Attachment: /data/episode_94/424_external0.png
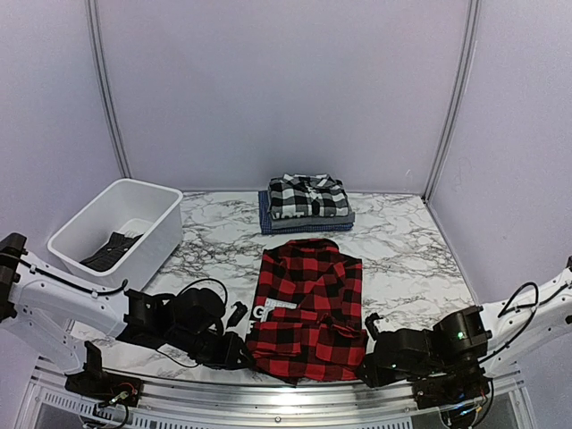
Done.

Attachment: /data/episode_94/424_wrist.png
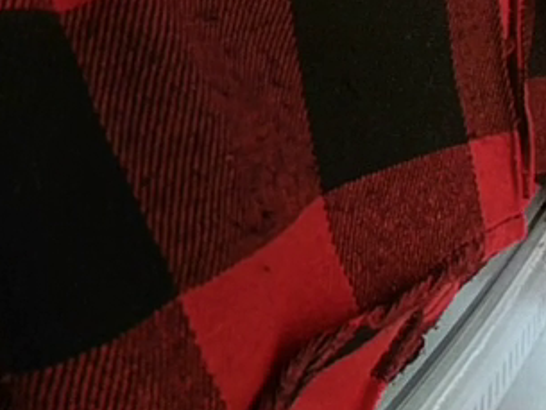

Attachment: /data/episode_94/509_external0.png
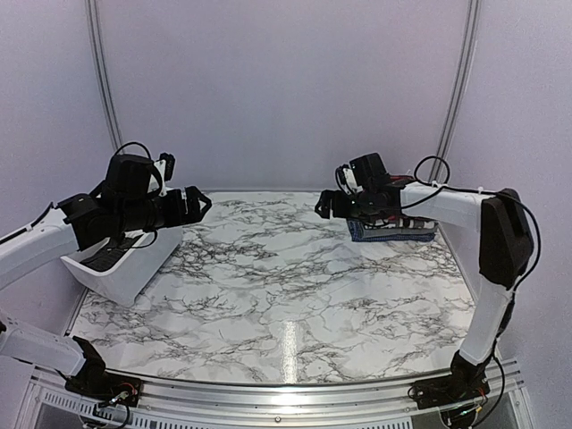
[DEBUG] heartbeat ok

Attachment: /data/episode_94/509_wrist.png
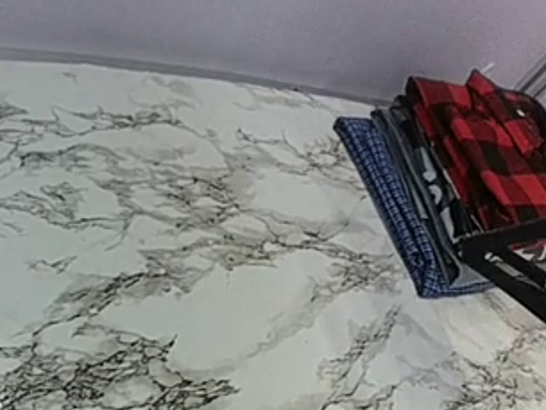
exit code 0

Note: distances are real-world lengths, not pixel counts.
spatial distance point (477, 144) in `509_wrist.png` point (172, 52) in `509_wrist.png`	31.2 cm
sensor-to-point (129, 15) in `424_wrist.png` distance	7.2 cm
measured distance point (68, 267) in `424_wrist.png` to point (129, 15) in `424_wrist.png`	3.2 cm
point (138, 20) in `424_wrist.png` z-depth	7.3 cm
